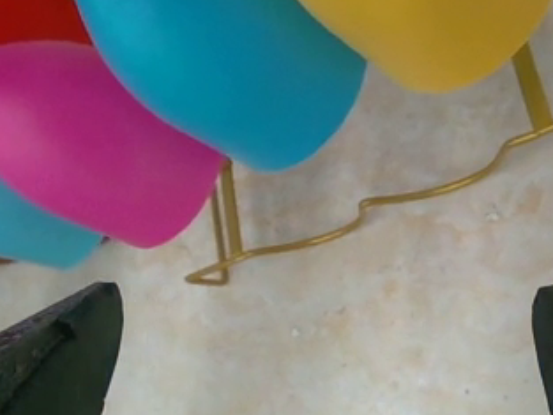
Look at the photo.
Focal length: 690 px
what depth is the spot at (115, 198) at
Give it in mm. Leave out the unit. 302
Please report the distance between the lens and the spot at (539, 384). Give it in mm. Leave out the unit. 391
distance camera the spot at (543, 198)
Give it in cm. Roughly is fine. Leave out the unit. 41
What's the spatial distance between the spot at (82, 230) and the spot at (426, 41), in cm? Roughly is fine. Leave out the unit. 22
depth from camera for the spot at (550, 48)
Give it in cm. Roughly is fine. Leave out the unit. 42
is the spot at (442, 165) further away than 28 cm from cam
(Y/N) Y
